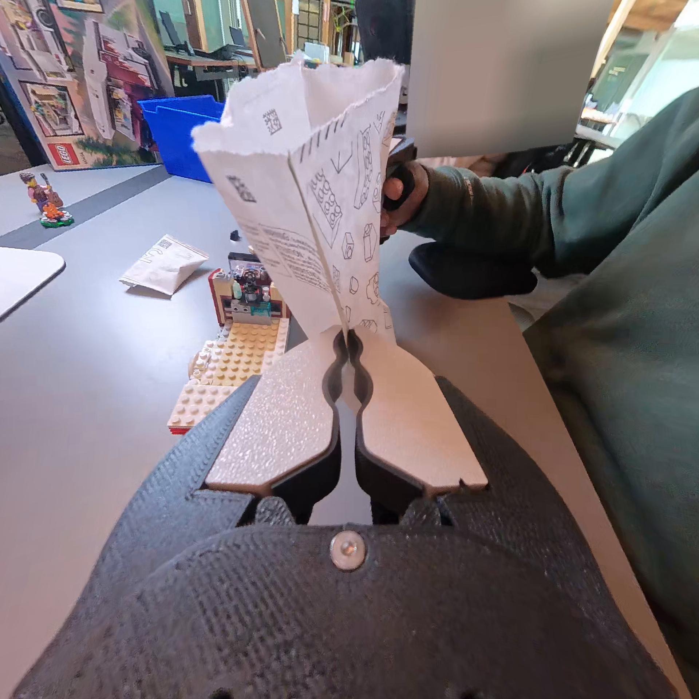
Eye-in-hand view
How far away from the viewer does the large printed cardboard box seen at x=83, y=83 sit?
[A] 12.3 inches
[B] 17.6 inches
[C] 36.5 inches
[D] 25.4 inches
[B]
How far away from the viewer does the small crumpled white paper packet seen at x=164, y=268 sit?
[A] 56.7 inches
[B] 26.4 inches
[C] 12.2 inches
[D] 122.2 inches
[C]
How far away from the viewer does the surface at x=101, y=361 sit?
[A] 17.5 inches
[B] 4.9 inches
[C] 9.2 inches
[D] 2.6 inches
[C]
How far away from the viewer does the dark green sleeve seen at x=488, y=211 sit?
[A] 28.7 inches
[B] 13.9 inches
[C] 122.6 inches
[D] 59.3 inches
[B]
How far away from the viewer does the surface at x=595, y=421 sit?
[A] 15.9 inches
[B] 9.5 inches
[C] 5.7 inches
[B]
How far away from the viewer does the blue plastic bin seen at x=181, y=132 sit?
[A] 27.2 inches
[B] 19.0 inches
[B]
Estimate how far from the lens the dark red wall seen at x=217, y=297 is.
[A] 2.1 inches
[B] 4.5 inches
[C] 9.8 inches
[C]
